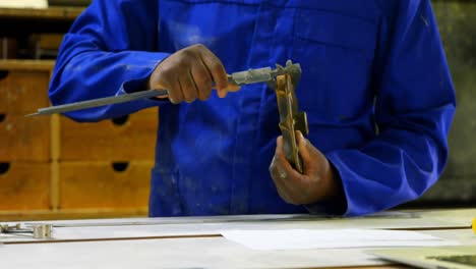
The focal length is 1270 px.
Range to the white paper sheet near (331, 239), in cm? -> ~151.0 centimeters
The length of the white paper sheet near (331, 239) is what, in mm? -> ~280 millimeters
